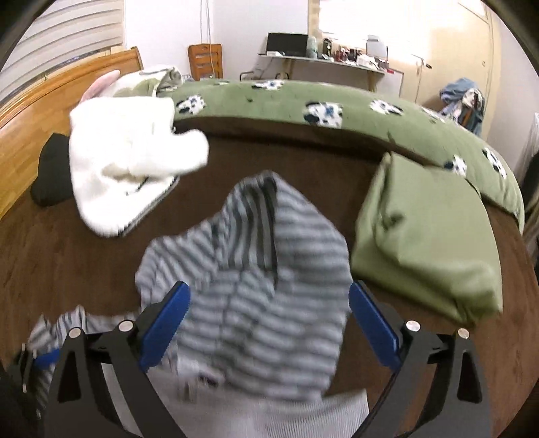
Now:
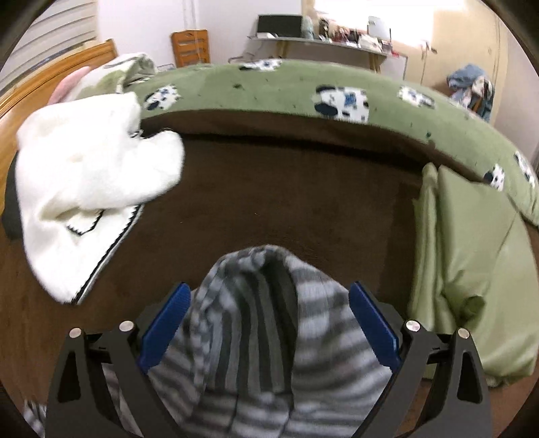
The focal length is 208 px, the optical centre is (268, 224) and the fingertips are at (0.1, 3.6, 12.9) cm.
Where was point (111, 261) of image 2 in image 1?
[156, 208]
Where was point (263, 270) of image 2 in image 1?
[262, 189]
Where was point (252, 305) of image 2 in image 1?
[255, 213]
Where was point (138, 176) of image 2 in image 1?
[177, 157]
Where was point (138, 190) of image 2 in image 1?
[176, 166]
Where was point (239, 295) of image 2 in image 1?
[248, 207]
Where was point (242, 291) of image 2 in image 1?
[250, 205]
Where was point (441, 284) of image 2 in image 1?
[381, 217]
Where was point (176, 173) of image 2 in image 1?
[204, 158]
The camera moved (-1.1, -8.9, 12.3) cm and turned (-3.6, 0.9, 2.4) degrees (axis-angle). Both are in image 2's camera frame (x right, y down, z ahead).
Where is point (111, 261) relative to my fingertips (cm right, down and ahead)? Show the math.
In image 1: (156, 208)
Lens distortion: too large to triangulate
Depth by eye ≈ 20.9 cm
Right of the camera ≈ -20.3 cm
Down from the camera ≈ 4.8 cm
Offset = (right, down, depth) − fingertips = (-20.3, 4.8, 20.9) − (0.1, 3.6, 12.9) = (-20.4, 1.2, 8.0) cm
Would the fingertips close on that exact spot? no
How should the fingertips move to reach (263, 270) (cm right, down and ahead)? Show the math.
In image 1: (262, 189)
Lens distortion: small
With the camera's turn undone = (262, 189) rotated by (3.6, -0.9, -2.4) degrees = (257, 176)
Parallax in y = 176 − 270 = -94 px
Pixels from centre = 176 − 224 = -48 px
Depth = (focal length × move down − pixels from centre × move ahead) ÷ parallax = (208 × (-8.9) − (-48) × 12.3) ÷ (-94) = (-1851.2 − (-590.4)) ÷ (-94) = -1260.8 ÷ (-94) = 13.4 cm
Right of the camera = (x − centre x) × depth ÷ focal length = (263 − 268) × 13.4 ÷ 208 = -0.3 cm
Down from the camera = (y − centre y) × depth ÷ focal length = (270 − 224) × 13.4 ÷ 208 = 3.0 cm
Offset = (right, down, depth) − fingertips = (-0.3, 3.0, 13.4) − (0.1, 3.6, 12.9) = (-0.4, -0.6, 0.5) cm
Would the fingertips close on that exact spot? maybe
